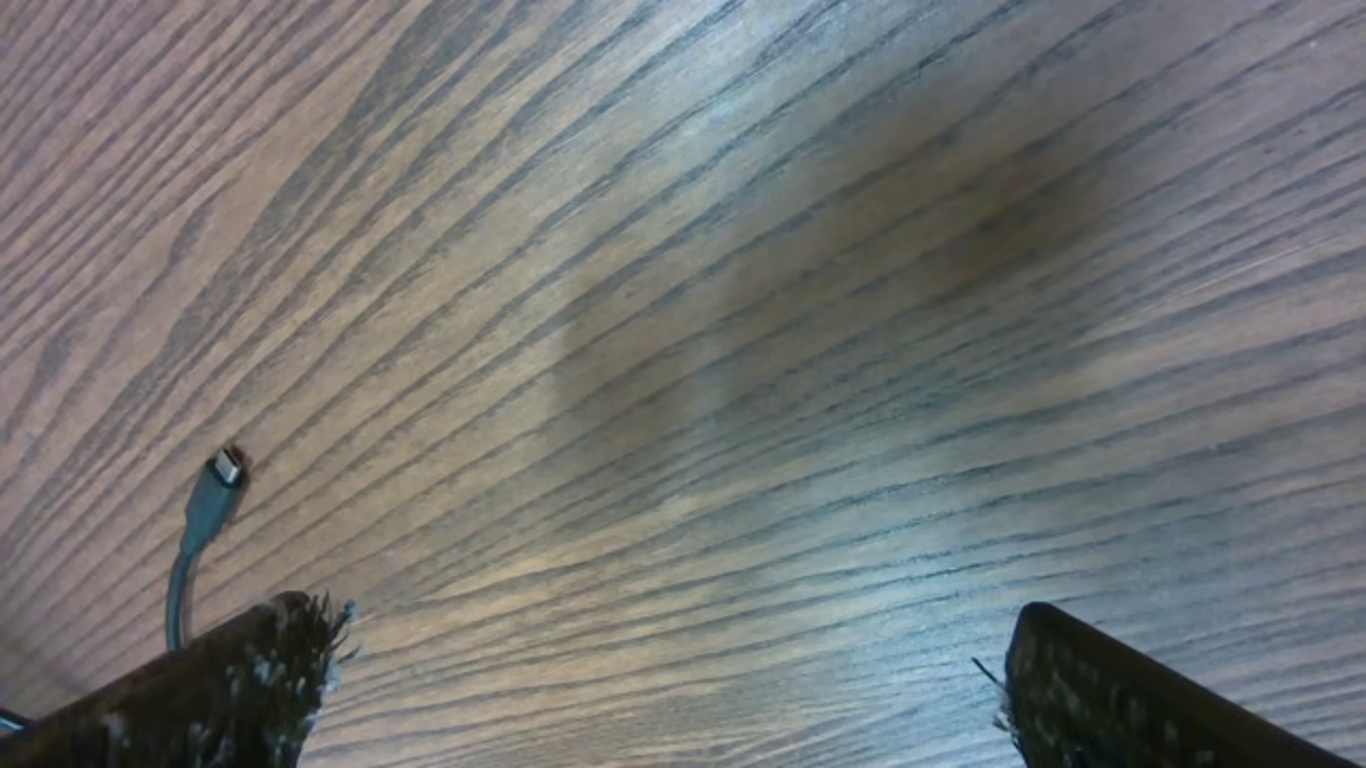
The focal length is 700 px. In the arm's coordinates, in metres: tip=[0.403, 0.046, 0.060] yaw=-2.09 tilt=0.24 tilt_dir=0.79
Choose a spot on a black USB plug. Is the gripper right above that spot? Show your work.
Black USB plug: pixel (220, 487)
Going straight down, the gripper lands at: (747, 433)
Offset right in the image ≈ -0.157 m
Offset up in the image ≈ -0.038 m
Image right, in the arm's axes = (cos(yaw), sin(yaw)) = (cos(-2.09), sin(-2.09)) = (-0.496, -0.868)
Image up, in the arm's axes = (-sin(yaw), cos(yaw)) = (0.868, -0.496)
Move = offset right · image right + offset up · image up = -0.157 · (-0.496, -0.868) + (-0.038) · (0.868, -0.496) = (0.045, 0.155) m
New position = tip + move = (0.403, 0.046) + (0.045, 0.155) = (0.448, 0.201) m
Length of the move = √(0.045² + 0.155²) = 0.161 m
Lined up (within 0.02 m)? 0.161 ≥ 0.02, so no
